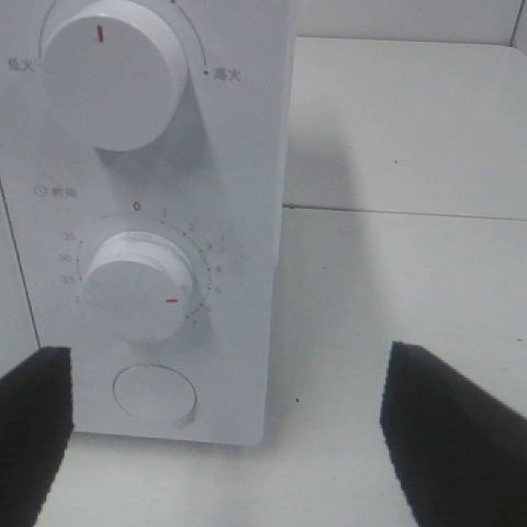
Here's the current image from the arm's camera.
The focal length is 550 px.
> Does the knob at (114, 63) fall short of being as far from the camera as the round button at (152, 392)?
Yes.
> Rebuilding this photo as paper cutout layers, should the knob be placed behind the round button at (152, 392)?
No.
> Taking the top-left corner as the origin, which would have the minimum y pixel coordinate, the round button at (152, 392) or the knob?
The knob.
